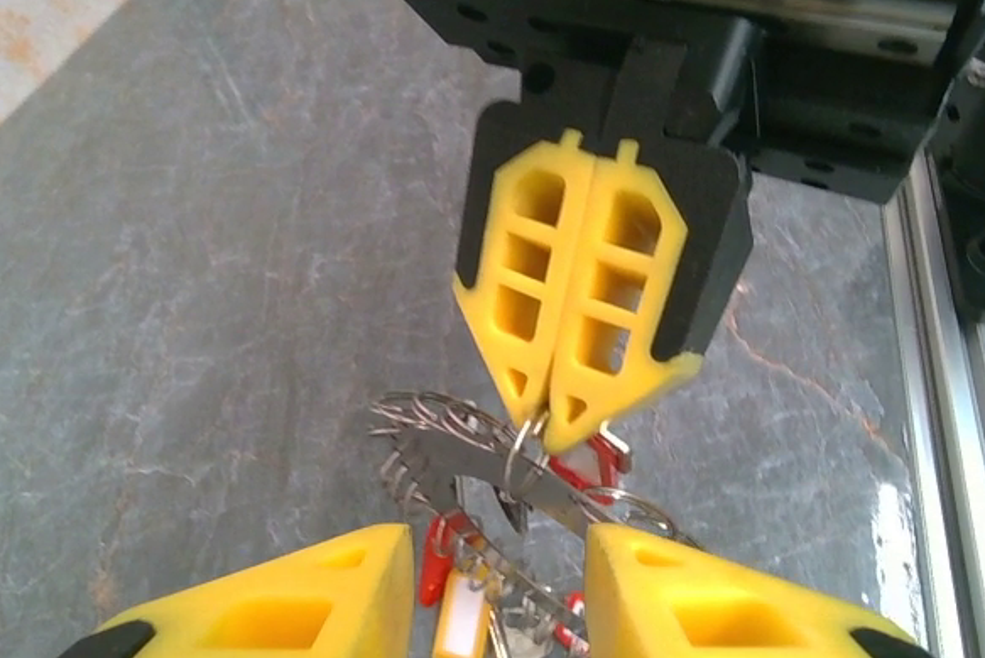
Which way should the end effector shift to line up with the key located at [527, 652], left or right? right
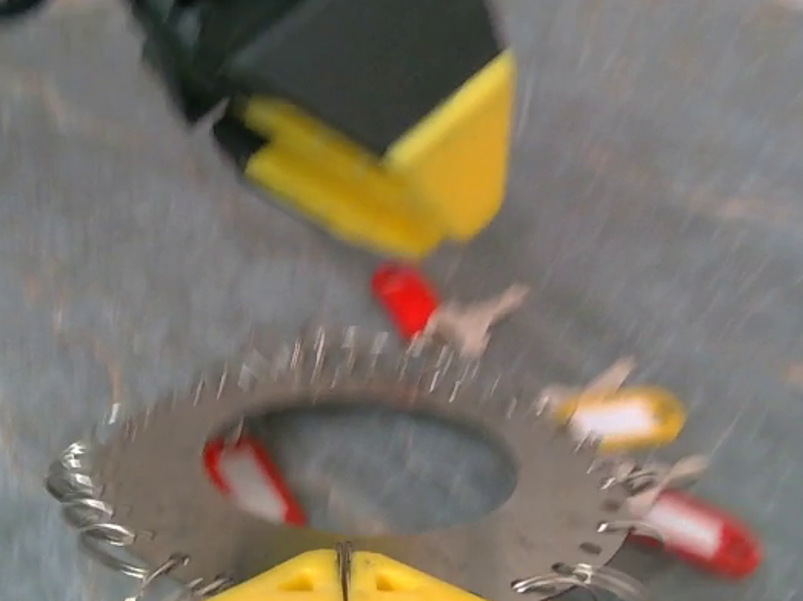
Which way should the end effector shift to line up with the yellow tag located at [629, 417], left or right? right
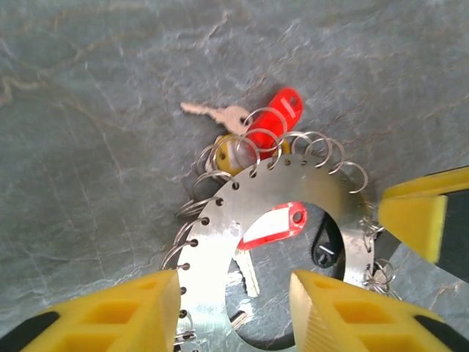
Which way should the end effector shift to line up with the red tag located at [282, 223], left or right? right
